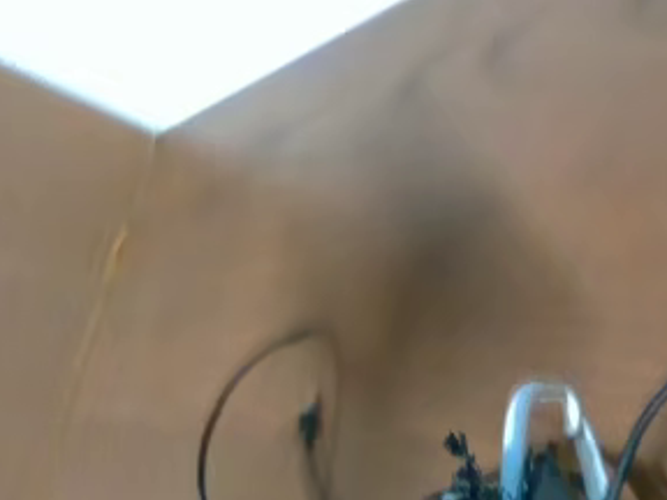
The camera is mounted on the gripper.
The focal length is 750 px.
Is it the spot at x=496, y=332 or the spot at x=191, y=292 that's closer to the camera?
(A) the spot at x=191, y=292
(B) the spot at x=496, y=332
B

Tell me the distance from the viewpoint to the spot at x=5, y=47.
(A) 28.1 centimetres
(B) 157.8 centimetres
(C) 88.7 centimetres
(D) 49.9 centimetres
C

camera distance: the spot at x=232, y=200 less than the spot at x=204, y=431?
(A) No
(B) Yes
A

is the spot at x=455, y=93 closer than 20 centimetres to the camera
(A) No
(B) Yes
A

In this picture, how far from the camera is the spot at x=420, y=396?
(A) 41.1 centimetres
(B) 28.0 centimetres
A

